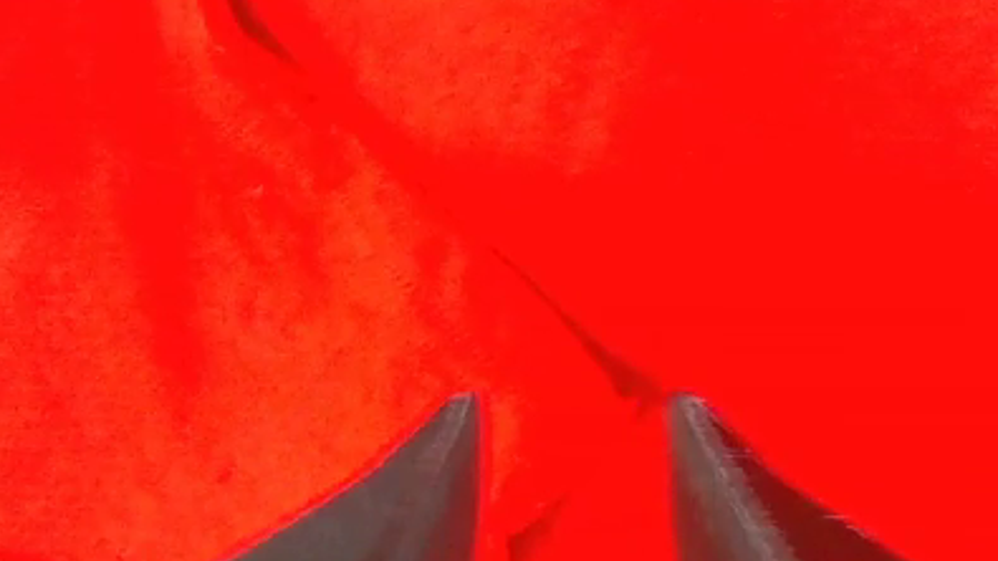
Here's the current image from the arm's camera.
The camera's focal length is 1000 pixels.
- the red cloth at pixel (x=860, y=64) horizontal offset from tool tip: Right: 47 millimetres
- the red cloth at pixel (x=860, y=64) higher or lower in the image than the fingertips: Higher
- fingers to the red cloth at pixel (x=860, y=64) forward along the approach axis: 52 millimetres
